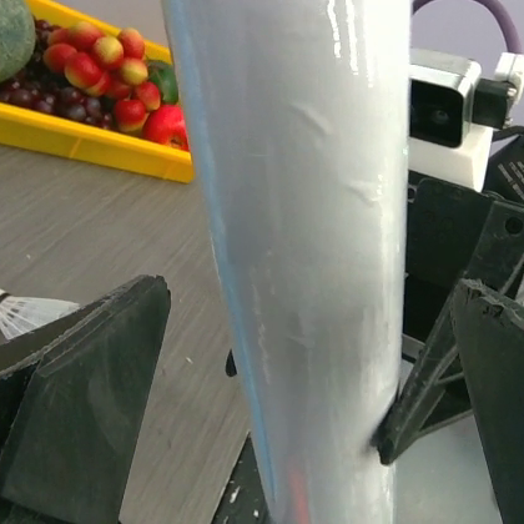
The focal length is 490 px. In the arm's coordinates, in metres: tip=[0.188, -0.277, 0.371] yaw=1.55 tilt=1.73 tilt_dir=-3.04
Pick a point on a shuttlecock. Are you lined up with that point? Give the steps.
Shuttlecock: at (16, 317)
Going straight down, the gripper lands: below the picture
Offset right in the picture ≈ -0.072 m
Offset up in the picture ≈ 0.167 m
Picture right, in the arm's axes = (cos(yaw), sin(yaw)) = (cos(1.55), sin(1.55)) = (0.021, 1.000)
Picture up, in the arm's axes = (-sin(yaw), cos(yaw)) = (-1.000, 0.021)
Move = offset right · picture right + offset up · picture up = -0.072 · (0.021, 1.000) + 0.167 · (-1.000, 0.021) = (-0.169, -0.068) m
Goal = tip + move = (0.188, -0.277) + (-0.169, -0.068) = (0.019, -0.345) m
Distance to move = √((-0.169)² + (-0.068)²) = 0.182 m
Lined up (within 0.02 m)? 0.182 ≥ 0.02, so no
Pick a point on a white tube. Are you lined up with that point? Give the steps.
White tube: at (288, 15)
Going straight down, the gripper lands: below the picture
Offset right in the picture ≈ -0.049 m
Offset up in the picture ≈ 0.003 m
Picture right, in the arm's axes = (cos(yaw), sin(yaw)) = (cos(1.55), sin(1.55)) = (0.021, 1.000)
Picture up, in the arm's axes = (-sin(yaw), cos(yaw)) = (-1.000, 0.021)
Move = offset right · picture right + offset up · picture up = -0.049 · (0.021, 1.000) + 0.003 · (-1.000, 0.021) = (-0.004, -0.049) m
Goal = tip + move = (0.188, -0.277) + (-0.004, -0.049) = (0.184, -0.326) m
Distance to move = √((-0.004)² + (-0.049)²) = 0.049 m
Lined up (within 0.02 m)? 0.049 ≥ 0.02, so no
